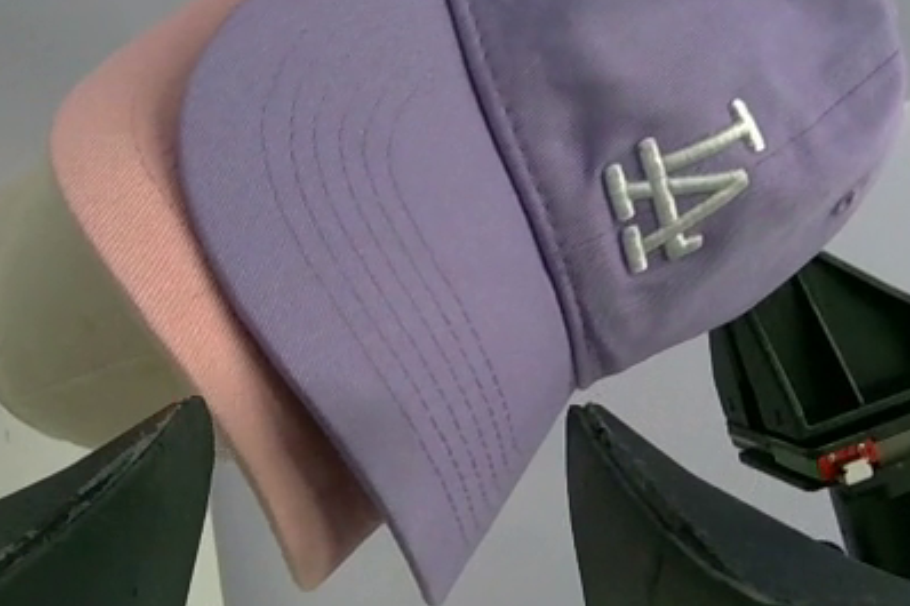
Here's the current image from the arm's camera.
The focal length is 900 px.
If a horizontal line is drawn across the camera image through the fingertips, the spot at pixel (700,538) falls below it.
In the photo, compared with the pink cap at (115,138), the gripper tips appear lower.
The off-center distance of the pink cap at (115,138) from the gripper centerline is 2 in left.
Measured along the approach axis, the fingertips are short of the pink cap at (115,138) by 2 in.
